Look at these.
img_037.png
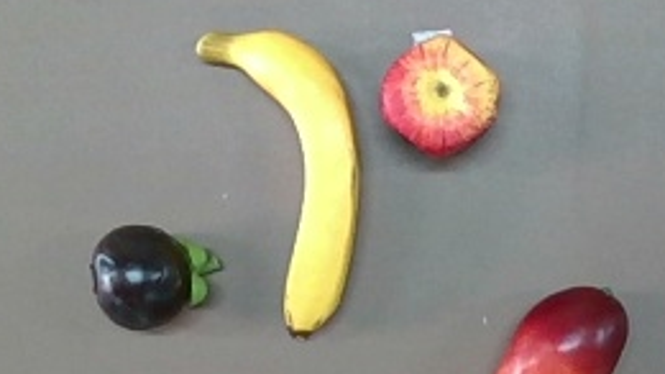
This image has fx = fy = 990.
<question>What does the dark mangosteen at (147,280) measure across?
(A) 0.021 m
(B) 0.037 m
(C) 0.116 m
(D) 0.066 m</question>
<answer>(D) 0.066 m</answer>
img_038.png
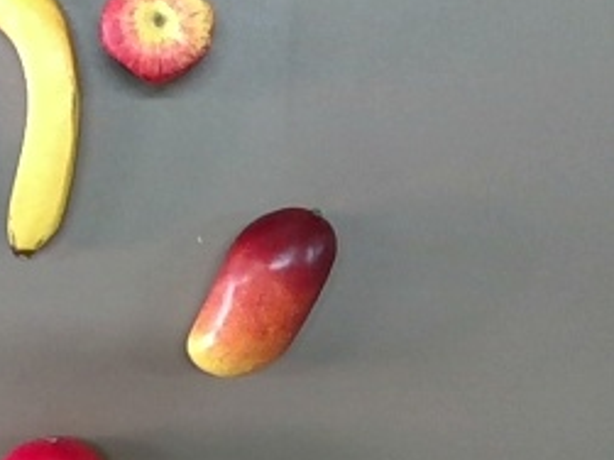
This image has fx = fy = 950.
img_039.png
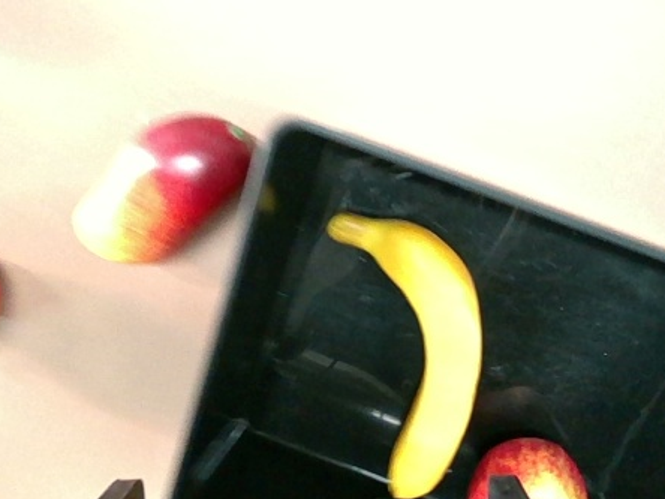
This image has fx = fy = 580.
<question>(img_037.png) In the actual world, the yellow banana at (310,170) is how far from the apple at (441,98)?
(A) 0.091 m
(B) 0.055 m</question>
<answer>(A) 0.091 m</answer>
